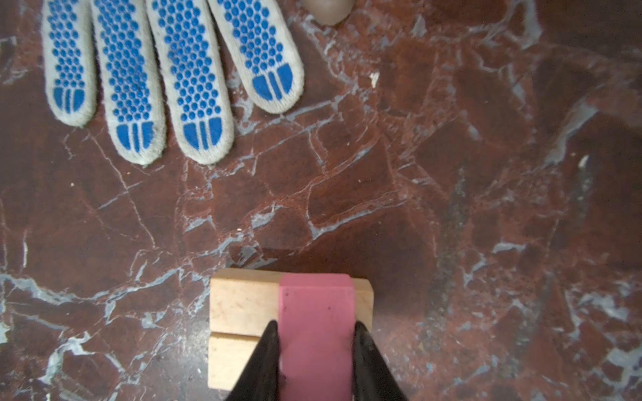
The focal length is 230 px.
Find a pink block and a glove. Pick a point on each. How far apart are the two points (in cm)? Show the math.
Pink block: pixel (314, 330), depth ≈ 8.5 cm
Glove: pixel (187, 87), depth ≈ 10.9 cm
Difference across the image ≈ 11.4 cm
Depth difference = 10.9 - 8.5 = 2.4 cm
Distance = √(difference across the image² + depth difference²) = √(11.4² + 2.4²) = 11.6 cm
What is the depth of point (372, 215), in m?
0.112
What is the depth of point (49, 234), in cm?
12.5
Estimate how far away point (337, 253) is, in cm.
11.5
